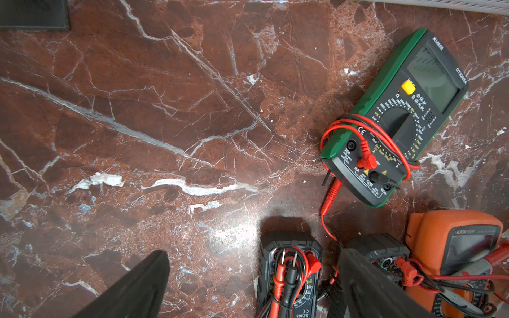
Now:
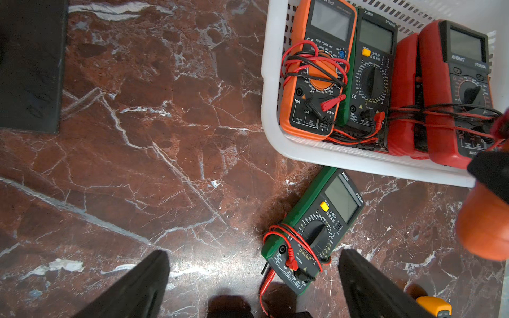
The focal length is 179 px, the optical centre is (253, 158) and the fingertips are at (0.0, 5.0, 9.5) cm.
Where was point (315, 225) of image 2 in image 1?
[395, 115]
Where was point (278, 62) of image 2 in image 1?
out of view
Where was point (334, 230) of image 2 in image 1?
[424, 121]
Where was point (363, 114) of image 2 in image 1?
out of view
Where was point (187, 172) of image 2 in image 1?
[216, 67]
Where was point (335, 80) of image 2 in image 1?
out of view
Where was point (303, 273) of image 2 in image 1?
[383, 176]
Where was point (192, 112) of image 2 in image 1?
out of view
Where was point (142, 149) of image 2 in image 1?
[161, 41]
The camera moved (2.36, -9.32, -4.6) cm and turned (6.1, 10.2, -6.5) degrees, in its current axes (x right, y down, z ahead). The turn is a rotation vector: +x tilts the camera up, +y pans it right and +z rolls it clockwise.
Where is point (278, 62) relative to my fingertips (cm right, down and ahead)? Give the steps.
Same point in image 1: out of view, so can't triangulate
Depth: about 15.2 cm
Right of the camera: about 2.1 cm
Down from the camera: about -7.6 cm
Offset = (right, down, depth) - fingertips = (2.1, -7.6, 15.2) - (0.0, 5.0, 9.5) = (2.1, -12.6, 5.7) cm
Between the fingers? no
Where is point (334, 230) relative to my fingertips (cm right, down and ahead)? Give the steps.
Same point in image 1: (424, 121)
Lens distortion: small, but non-square pixels can throw off triangulation
Depth: about 25.8 cm
Right of the camera: about 11.8 cm
Down from the camera: about 9.7 cm
Offset = (right, down, depth) - fingertips = (11.8, 9.7, 25.8) - (0.0, 5.0, 9.5) = (11.8, 4.7, 16.3) cm
Between the fingers? no
